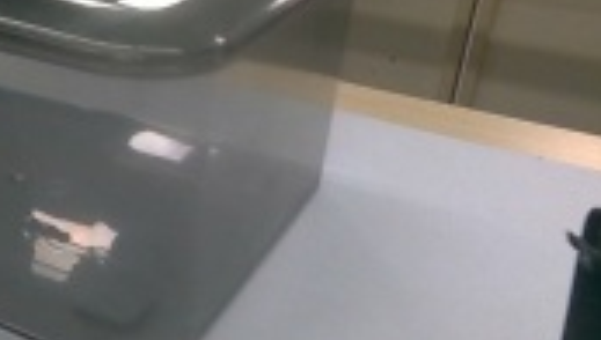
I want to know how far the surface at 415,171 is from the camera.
It's about 0.363 metres away.
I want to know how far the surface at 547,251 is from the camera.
It's about 0.314 metres away.
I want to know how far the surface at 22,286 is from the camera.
It's about 0.216 metres away.
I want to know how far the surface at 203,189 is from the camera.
It's about 0.203 metres away.
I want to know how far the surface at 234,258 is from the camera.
It's about 0.244 metres away.
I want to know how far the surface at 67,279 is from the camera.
It's about 0.208 metres away.
